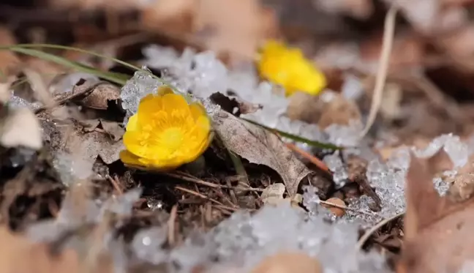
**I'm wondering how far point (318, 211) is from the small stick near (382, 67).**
approx. 12.3cm

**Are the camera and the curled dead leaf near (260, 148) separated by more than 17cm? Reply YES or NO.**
YES

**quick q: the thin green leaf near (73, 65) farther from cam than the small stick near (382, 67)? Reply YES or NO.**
NO

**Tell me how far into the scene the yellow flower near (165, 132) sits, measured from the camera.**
approx. 26.9cm

